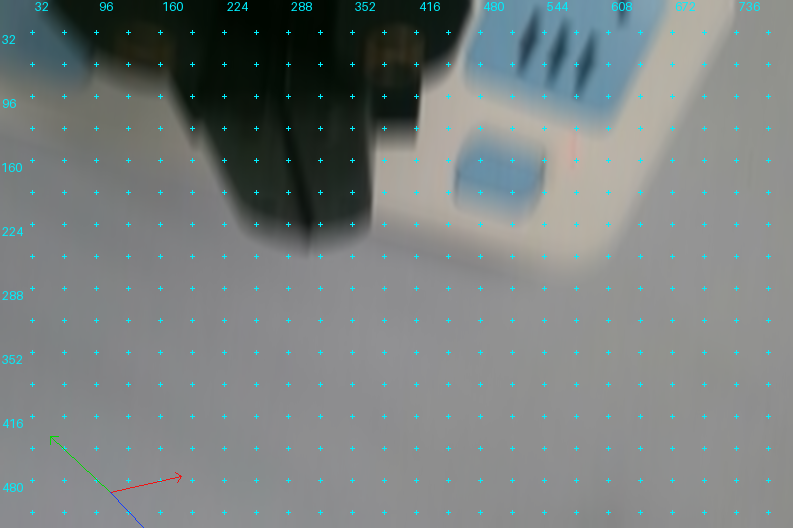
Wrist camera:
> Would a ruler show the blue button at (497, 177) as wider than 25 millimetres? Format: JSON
{"result": false}
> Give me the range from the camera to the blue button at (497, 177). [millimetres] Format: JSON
{"result_mm": 142}
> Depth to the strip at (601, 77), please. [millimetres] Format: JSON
{"result_mm": 138}
